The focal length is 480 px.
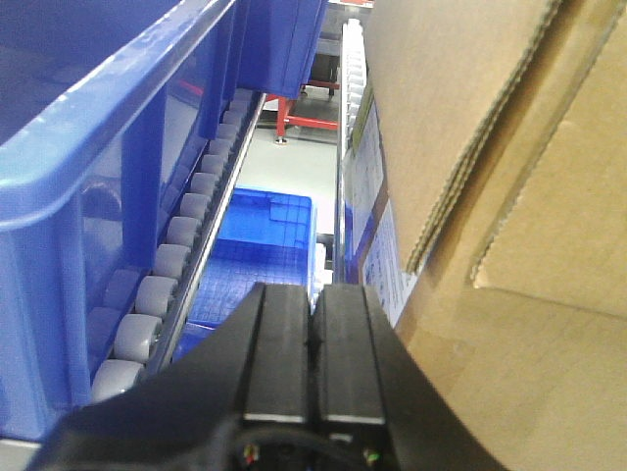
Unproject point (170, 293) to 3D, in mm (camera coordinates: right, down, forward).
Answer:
(-95, 58, 349)

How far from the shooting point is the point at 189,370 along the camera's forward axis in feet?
0.244

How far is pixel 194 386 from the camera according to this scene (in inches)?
2.74

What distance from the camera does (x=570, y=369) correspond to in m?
0.187

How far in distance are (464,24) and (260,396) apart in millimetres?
172

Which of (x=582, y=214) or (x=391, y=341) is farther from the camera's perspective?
(x=582, y=214)

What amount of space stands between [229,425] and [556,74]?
4.89 inches

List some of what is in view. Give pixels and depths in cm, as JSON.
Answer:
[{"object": "plastic bin", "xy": [88, 166], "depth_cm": 16.1}]

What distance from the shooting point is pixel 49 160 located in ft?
0.470

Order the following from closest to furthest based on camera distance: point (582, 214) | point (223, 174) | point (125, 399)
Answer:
point (125, 399), point (582, 214), point (223, 174)

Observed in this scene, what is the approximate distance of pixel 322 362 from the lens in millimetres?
82

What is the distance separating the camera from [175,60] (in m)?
0.238

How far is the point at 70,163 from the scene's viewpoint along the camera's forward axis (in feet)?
0.489

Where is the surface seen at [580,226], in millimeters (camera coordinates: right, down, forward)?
(85, 4, 149)

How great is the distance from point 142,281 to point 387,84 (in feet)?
0.701

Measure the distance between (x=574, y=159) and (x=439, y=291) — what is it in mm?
60

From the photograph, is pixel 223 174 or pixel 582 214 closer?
pixel 582 214

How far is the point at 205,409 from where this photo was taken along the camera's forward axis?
0.208ft
